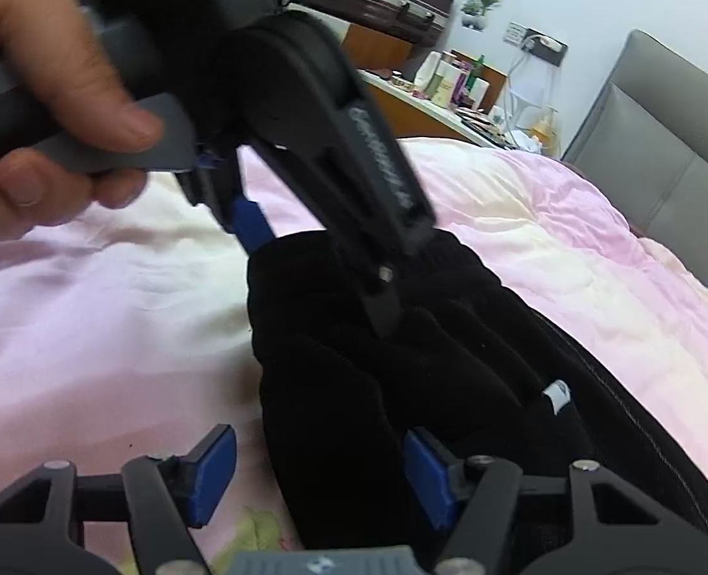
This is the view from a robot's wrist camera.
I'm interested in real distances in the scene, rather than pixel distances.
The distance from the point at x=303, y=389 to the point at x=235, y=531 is 2.6 inches.
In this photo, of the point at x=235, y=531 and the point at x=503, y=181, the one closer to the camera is the point at x=235, y=531.
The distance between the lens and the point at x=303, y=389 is 7.6 inches.
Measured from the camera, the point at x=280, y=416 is 7.5 inches away.
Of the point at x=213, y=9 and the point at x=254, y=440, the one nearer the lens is the point at x=213, y=9.
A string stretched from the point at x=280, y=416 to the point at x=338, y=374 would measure 1.2 inches.
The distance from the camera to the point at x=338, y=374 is 7.5 inches.
